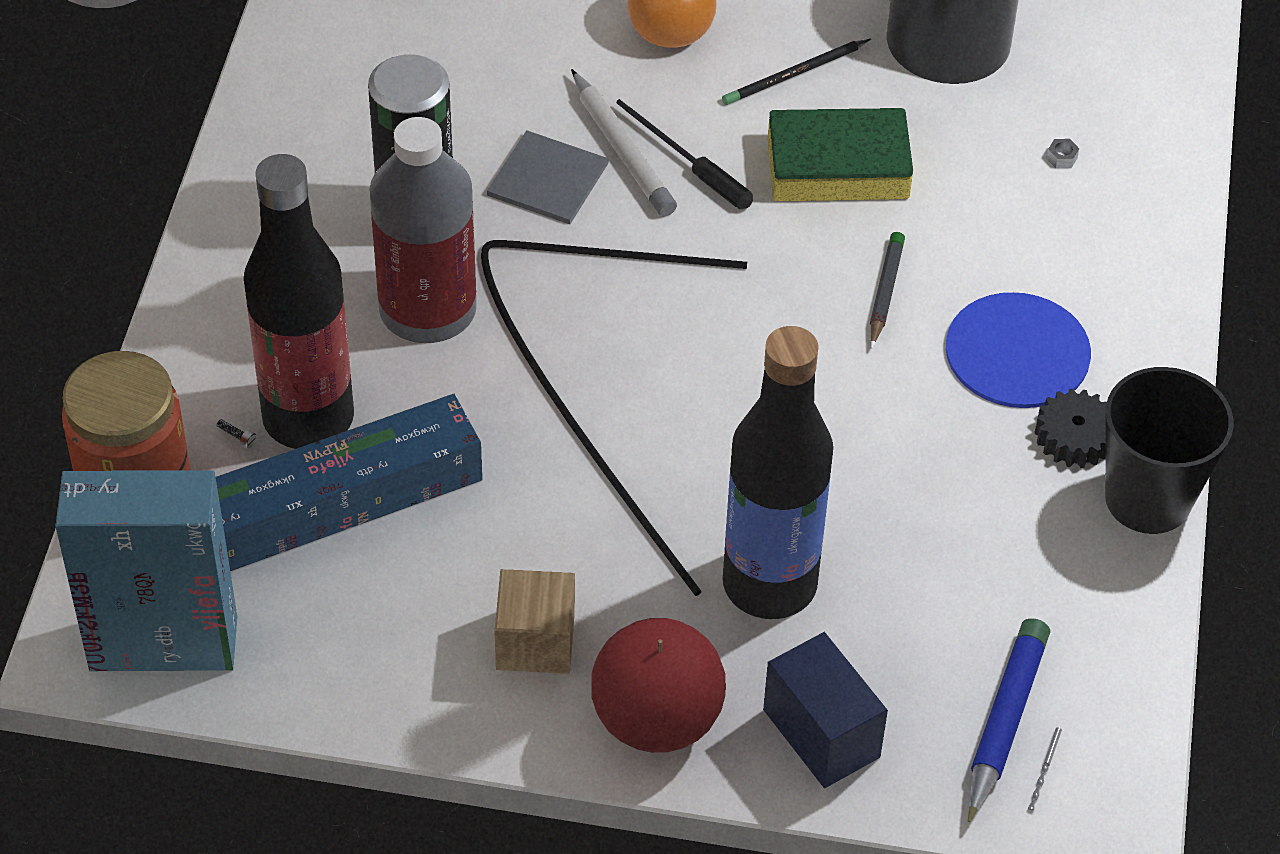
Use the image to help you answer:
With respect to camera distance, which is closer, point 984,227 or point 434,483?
point 434,483

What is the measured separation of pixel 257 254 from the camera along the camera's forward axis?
1.802 m

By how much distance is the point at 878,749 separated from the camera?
177.4 centimetres

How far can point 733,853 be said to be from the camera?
101.45 inches

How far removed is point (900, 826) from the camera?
175.6 cm

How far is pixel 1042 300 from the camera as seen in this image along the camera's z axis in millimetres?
2004

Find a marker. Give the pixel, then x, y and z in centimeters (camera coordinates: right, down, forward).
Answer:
(1007, 710), at (22.1, 17.1, 178.5)

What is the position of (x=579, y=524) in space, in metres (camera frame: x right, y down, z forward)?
(-0.038, 0.062, 1.887)

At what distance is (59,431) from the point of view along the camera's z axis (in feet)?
9.337

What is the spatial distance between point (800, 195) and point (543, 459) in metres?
0.285

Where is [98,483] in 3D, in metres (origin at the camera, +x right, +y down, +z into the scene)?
(-0.312, 0.033, 1.710)

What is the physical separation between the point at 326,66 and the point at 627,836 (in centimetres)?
79.4

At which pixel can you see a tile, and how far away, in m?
(548, 177), 2.063 m

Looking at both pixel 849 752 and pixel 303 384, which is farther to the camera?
pixel 303 384

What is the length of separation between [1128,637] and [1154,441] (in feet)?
0.457

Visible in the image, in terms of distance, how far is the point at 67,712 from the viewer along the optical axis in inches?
70.61

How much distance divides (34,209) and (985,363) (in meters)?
1.361

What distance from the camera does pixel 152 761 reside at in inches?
103.26

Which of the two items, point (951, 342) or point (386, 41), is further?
point (386, 41)
